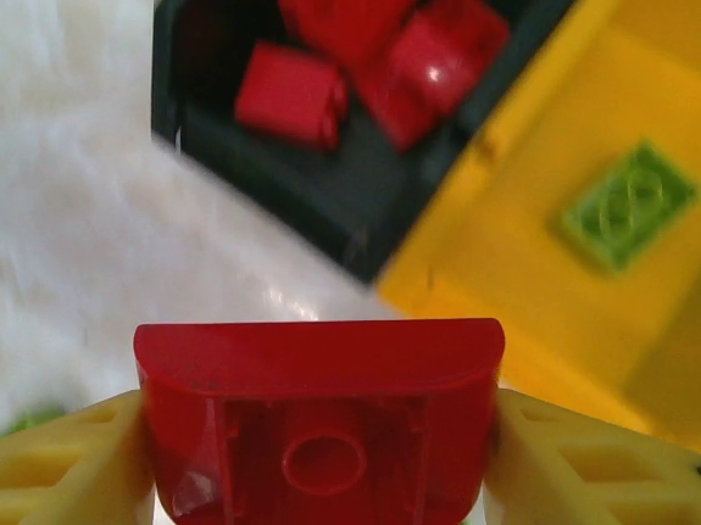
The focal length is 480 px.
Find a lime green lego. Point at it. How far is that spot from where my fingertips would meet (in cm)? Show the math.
Where the fingertips would meet: pixel (314, 418), depth ≈ 9.3 cm
Lime green lego: pixel (621, 214), depth ≈ 19.2 cm
Ahead = object depth - fingertip depth = 19.2 - 9.3 = 9.9 cm
Right of the fingertips ≈ 12.5 cm
Down from the fingertips ≈ -4.5 cm
Total distance = √(ahead² + right² + down²) = √(9.9² + 12.5² + (-4.5)²) = 16.6 cm
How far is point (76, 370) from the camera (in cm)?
23.7
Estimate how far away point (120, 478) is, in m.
0.08
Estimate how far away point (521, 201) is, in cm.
21.7
